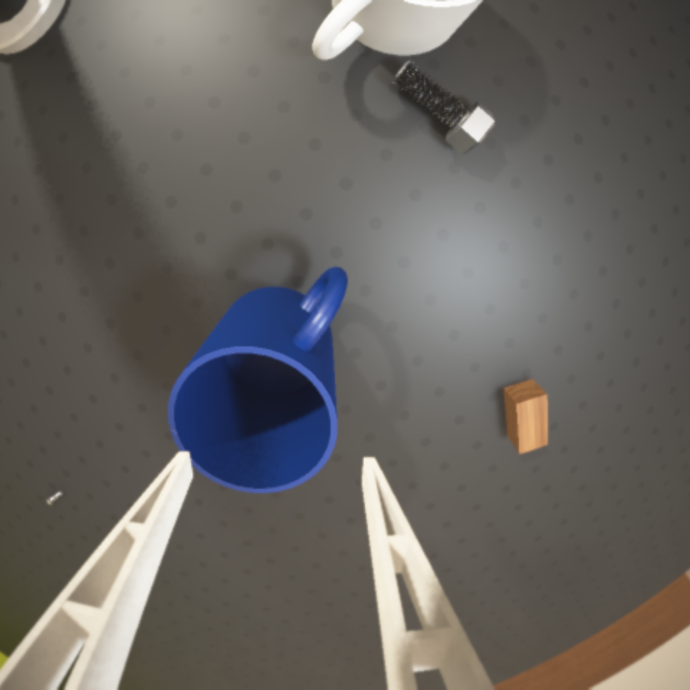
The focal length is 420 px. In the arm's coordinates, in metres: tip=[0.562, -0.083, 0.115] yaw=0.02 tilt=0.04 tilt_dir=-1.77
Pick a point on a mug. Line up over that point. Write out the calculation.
Mug: at (263, 397)
Going straight down, the gripper lands at: (297, 337)
Error right in the picture ≈ -0.028 m
Error up in the picture ≈ -0.074 m
Picture right, in the arm's axes = (cos(yaw), sin(yaw)) = (cos(0.02), sin(0.02)) = (1.000, 0.020)
Picture up, in the arm's axes = (-sin(yaw), cos(yaw)) = (-0.020, 1.000)
Move = error right * picture right + error up * picture up = -0.028 * (1.000, 0.020) + (-0.074) * (-0.020, 1.000) = (-0.027, -0.075) m
Target = tip + move = (0.562, -0.083) + (-0.027, -0.075) = (0.535, -0.158) m
Length of the move = sqrt((-0.027)^2 + (-0.075)^2) = 0.080 m
Lined up already (within 0.02 m)? 0.080 >= 0.02, so no
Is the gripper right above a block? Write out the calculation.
Block: at (526, 416)
Going straight down, the gripper lands at: (297, 337)
Error right in the picture ≈ 0.167 m
Error up in the picture ≈ -0.083 m
Picture right, in the arm's axes = (cos(yaw), sin(yaw)) = (cos(0.02), sin(0.02)) = (1.000, 0.020)
Picture up, in the arm's axes = (-sin(yaw), cos(yaw)) = (-0.020, 1.000)
Move = error right * picture right + error up * picture up = 0.167 * (1.000, 0.020) + (-0.083) * (-0.020, 1.000) = (0.169, -0.080) m
Target = tip + move = (0.562, -0.083) + (0.169, -0.080) = (0.731, -0.163) m
Length of the move = sqrt(0.169^2 + (-0.080)^2) = 0.187 m
Lined up (within 0.02 m)? 0.187 >= 0.02, so no
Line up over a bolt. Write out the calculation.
Bolt: at (449, 108)
Going straight down, the gripper lands at: (297, 337)
Error right in the picture ≈ 0.085 m
Error up in the picture ≈ 0.123 m
Picture right, in the arm's axes = (cos(yaw), sin(yaw)) = (cos(0.02), sin(0.02)) = (1.000, 0.020)
Picture up, in the arm's axes = (-sin(yaw), cos(yaw)) = (-0.020, 1.000)
Move = error right * picture right + error up * picture up = 0.085 * (1.000, 0.020) + 0.123 * (-0.020, 1.000) = (0.083, 0.125) m
Target = tip + move = (0.562, -0.083) + (0.083, 0.125) = (0.645, 0.042) m
Length of the move = sqrt(0.083^2 + 0.125^2) = 0.150 m
Lined up already (within 0.02 m)? 0.150 >= 0.02, so no
